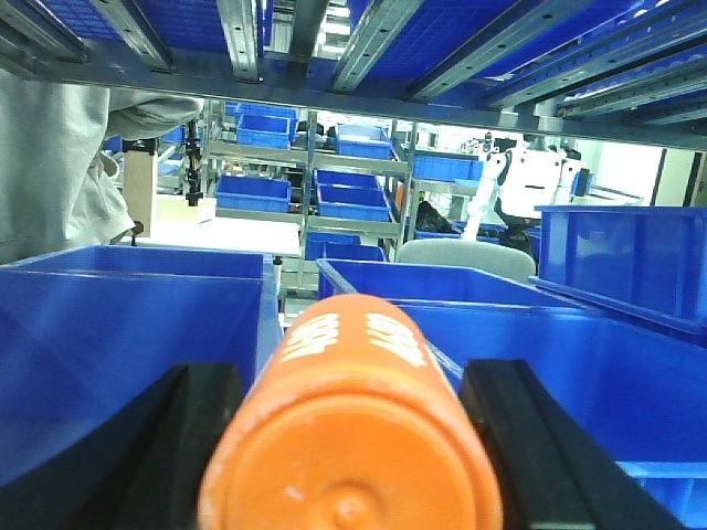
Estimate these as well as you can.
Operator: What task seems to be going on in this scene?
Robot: Handling or sorting an item among bins
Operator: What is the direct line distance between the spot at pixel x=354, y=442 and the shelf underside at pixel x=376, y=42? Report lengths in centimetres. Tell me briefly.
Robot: 67.7 cm
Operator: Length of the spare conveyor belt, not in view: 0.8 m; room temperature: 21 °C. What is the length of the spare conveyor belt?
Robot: 0.8 m
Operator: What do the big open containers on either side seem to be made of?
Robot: They seem to be made of blue plastic.
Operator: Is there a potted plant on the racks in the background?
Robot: No
